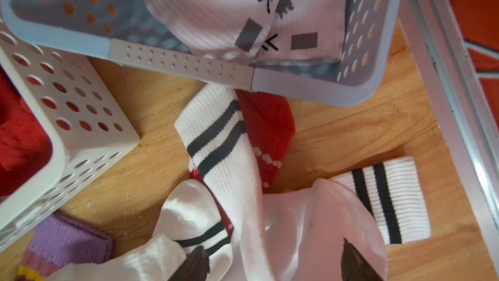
(1) Relative to my gripper, is the blue basket at (54, 17) on the left or the right?
Solution: left
(2) how far is the blue basket at (54, 17) off the gripper line vertically in the hand cam
Answer in centimeters. No need to be exact. Just the number. Positive means up.
Solution: 9
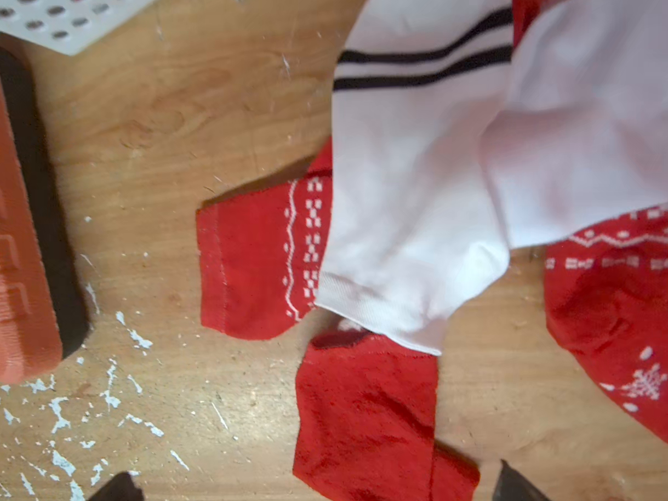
(3) Relative to my gripper, is the red snowflake sock at (370, 457) on the left or the right?
Solution: right
(4) how far is the white basket at (63, 10) off the gripper line vertically in the hand cam
Answer in centimeters. No need to be exact. Just the number. Use signs: + is up.
Solution: 12
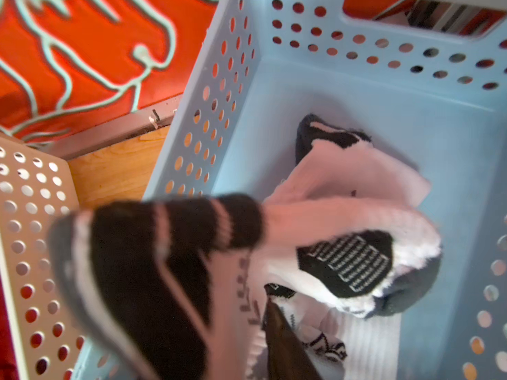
(5) Relative to my gripper, is the blue basket at (448, 112) on the left or the right?
Solution: right
(6) how far is the blue basket at (448, 112) off the gripper line vertically in the hand cam
Answer in centimeters. No need to be exact. Just the number. Positive means up.
Solution: 6
